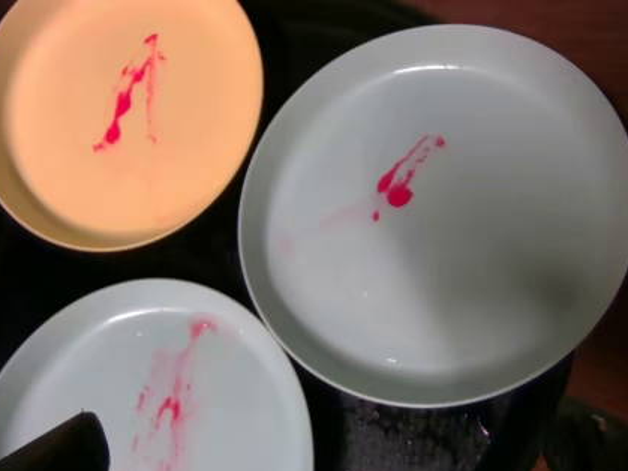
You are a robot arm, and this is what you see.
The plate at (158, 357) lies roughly 19.3 cm from the fingertips.
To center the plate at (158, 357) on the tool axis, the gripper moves 8.7 cm left and 8.5 cm down.
